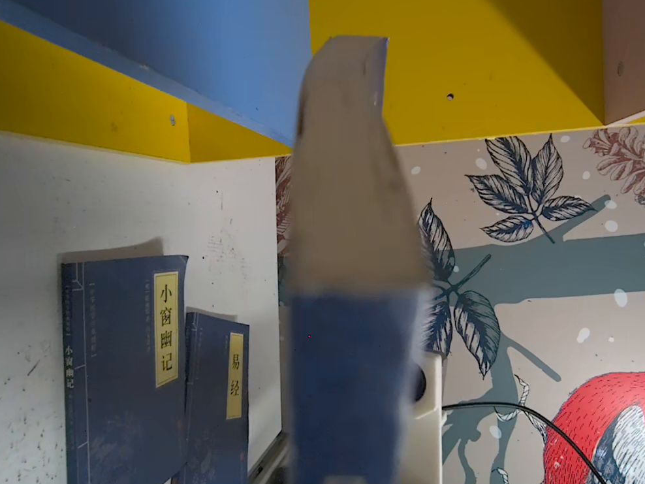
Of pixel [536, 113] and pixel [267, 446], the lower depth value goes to pixel [536, 113].
